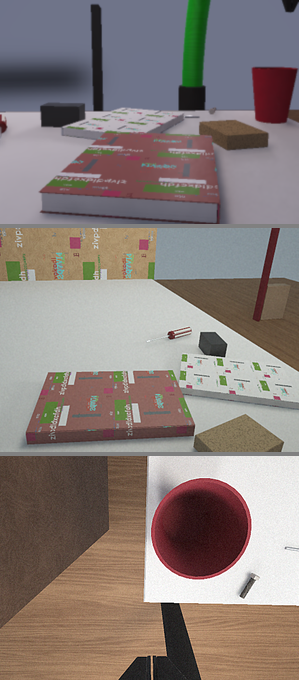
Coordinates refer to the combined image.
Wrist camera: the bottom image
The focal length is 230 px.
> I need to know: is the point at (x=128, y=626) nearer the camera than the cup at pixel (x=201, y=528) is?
no
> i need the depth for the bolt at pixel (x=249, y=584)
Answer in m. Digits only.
0.32
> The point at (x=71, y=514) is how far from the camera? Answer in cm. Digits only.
54
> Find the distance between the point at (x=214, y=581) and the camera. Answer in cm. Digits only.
33
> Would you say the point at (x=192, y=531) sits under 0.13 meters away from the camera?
no
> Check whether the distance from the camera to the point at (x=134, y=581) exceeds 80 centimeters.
yes
